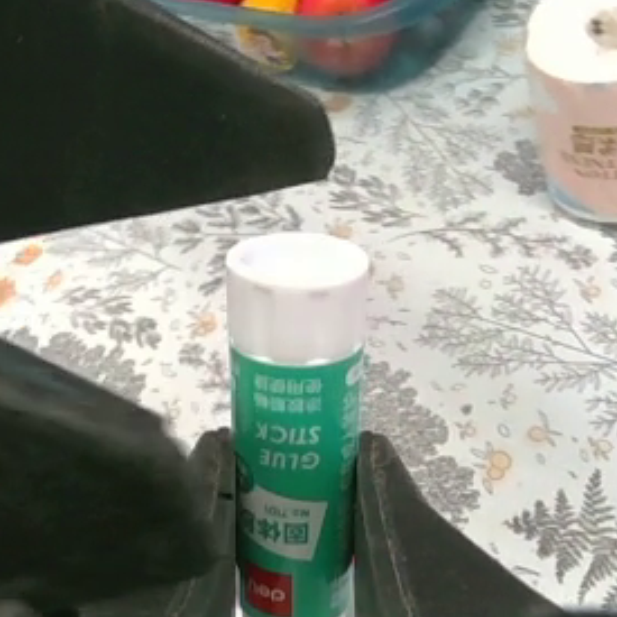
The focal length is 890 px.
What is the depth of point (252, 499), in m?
0.113
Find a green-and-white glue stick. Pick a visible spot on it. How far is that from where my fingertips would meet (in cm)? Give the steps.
Where the fingertips would meet: at (304, 453), depth ≈ 14.9 cm
Green-and-white glue stick: at (295, 283), depth ≈ 11.5 cm
Ahead = object depth - fingertip depth = 11.5 - 14.9 = -3.4 cm
Right of the fingertips ≈ -0.1 cm
Down from the fingertips ≈ -2.6 cm
Straight-line distance = √(ahead² + right² + down²) = √((-3.4)² + (-0.1)² + (-2.6)²) = 4.3 cm
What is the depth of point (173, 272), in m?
0.618
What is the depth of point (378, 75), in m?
0.659
